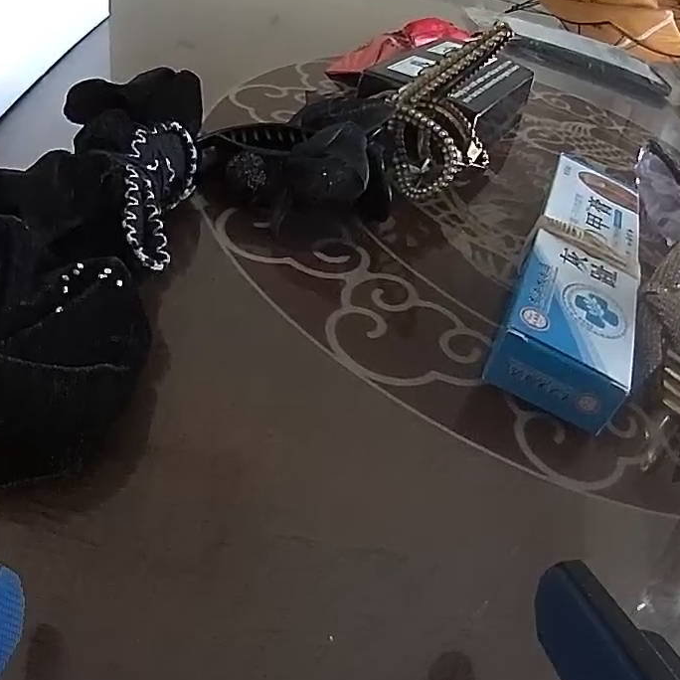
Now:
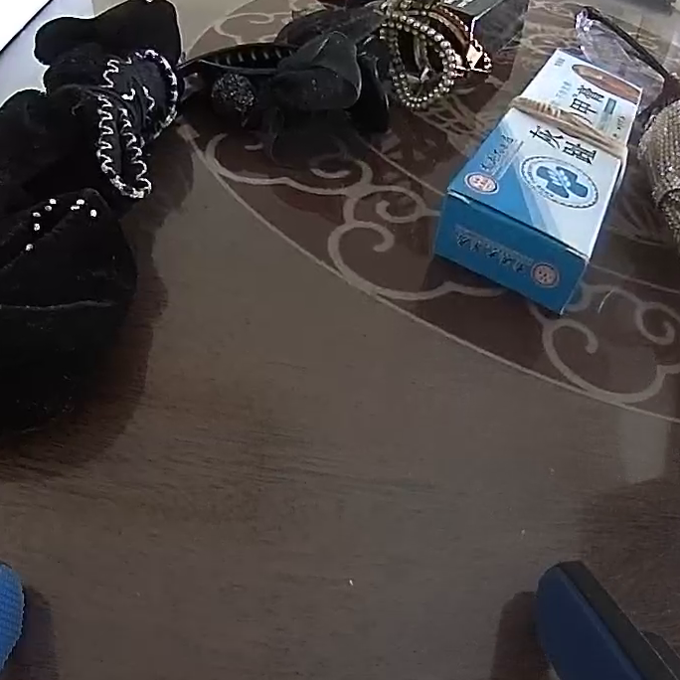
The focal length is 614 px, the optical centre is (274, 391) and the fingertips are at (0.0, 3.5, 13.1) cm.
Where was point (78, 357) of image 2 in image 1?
[93, 417]
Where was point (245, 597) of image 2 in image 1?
[233, 648]
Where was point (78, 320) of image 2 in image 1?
[98, 383]
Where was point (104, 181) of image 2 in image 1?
[128, 251]
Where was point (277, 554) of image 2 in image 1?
[265, 610]
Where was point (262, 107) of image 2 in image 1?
[273, 187]
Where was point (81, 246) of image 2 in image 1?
[105, 312]
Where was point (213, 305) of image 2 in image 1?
[215, 375]
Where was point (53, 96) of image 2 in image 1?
[81, 159]
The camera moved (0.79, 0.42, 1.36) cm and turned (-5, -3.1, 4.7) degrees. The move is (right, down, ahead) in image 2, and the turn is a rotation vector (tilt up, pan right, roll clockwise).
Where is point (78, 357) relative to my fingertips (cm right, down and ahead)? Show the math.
In image 1: (93, 417)
Lens distortion: small
With the camera's turn undone = (93, 417) rotated by (5, 3.1, -4.7) degrees = (129, 377)
Disparity in x = 129 - 78 = 51 px
Pixels from centre = 129 - 274 = -145 px
Depth = (focal length * move right - pixels from centre * move ahead) / disparity = (614 * 0.79 - (-145) * 1.36) / 51 = (485.06 - (-197.2)) / 51 = 682.26 / 51 = 13.4 cm
Right of the camera: about -4.5 cm
Down from the camera: about -0.8 cm
Offset = (right, down, depth) - fingertips = (-4.5, -0.8, 13.4) - (0.0, 3.5, 13.1) = (-4.5, -4.3, 0.3) cm
Between the fingers? no
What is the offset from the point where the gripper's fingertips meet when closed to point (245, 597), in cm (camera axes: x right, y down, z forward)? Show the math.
In image 1: (233, 648)
Lens distortion: large, but it has little effect on this depth
With the camera's turn undone = (233, 648) rotated by (5, 3.1, -4.7) degrees = (285, 588)
Disparity in x = 285 - 245 = 40 px
Pixels from centre = 285 - 274 = 11 px
Depth = (focal length * move right - pixels from centre * move ahead) / disparity = (614 * 0.79 - 11 * 1.36) / 40 = (485.06 - 14.96) / 40 = 470.1 / 40 = 11.8 cm
Right of the camera = (x - centre x) * depth / focal length = (245 - 274) * 11.8 / 614 = -0.6 cm
Down from the camera = (y - centre y) * depth / focal length = (597 - 391) * 11.8 / 614 = 4.0 cm
Offset = (right, down, depth) - fingertips = (-0.6, 4.0, 11.8) - (0.0, 3.5, 13.1) = (-0.6, 0.5, -1.3) cm
Between the fingers? yes
